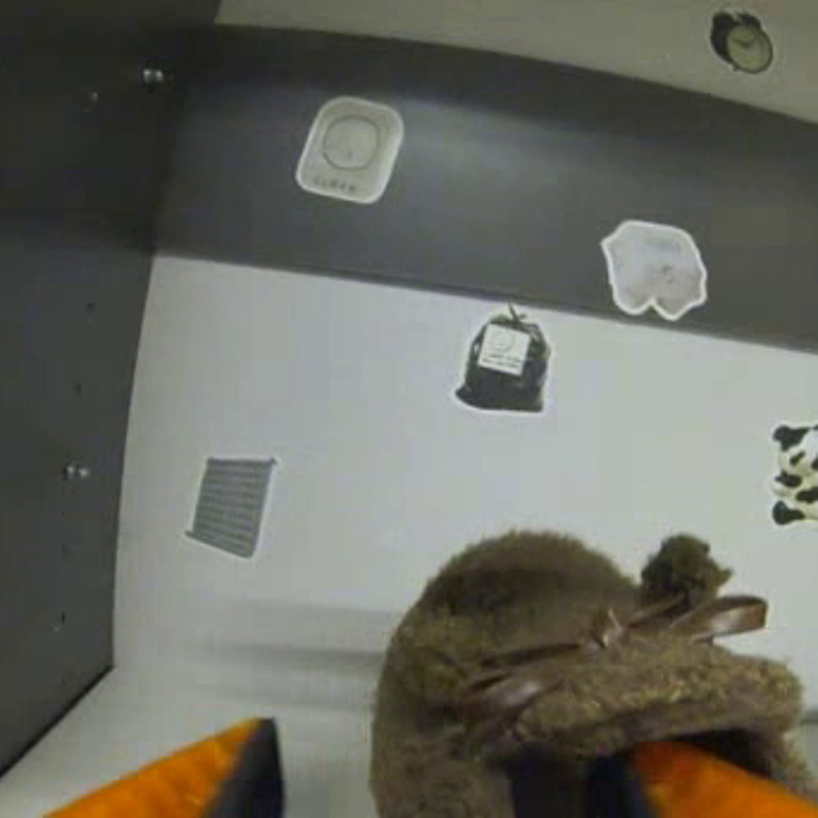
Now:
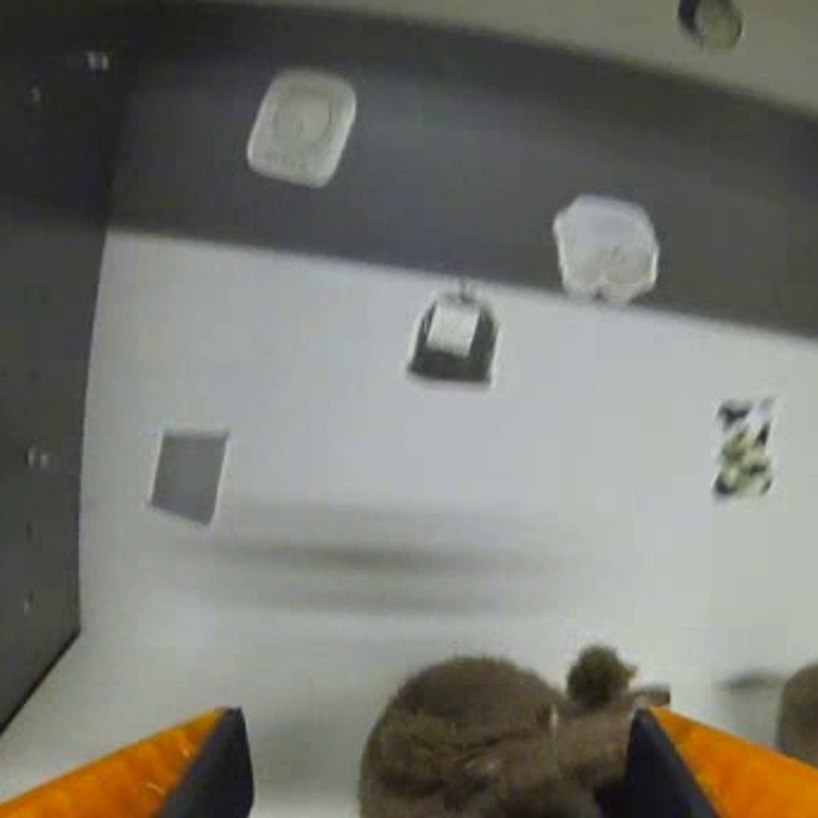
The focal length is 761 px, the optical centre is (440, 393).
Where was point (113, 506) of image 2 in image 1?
[151, 536]
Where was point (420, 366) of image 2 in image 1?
[471, 390]
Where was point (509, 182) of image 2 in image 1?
[556, 204]
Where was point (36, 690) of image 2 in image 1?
[62, 721]
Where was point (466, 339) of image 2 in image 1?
[517, 362]
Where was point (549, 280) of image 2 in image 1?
[600, 301]
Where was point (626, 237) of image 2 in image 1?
[674, 256]
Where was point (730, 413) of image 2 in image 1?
[786, 437]
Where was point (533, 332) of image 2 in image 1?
[584, 355]
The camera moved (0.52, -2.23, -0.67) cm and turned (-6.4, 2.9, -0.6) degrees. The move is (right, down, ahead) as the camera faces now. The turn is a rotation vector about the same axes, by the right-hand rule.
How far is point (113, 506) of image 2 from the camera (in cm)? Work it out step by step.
In image 1: (151, 536)
Lens distortion: too large to triangulate
Depth by eye: about 30.6 cm
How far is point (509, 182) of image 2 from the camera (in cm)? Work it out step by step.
In image 1: (556, 204)
Lens distortion: too large to triangulate
Depth by eye: about 28.6 cm
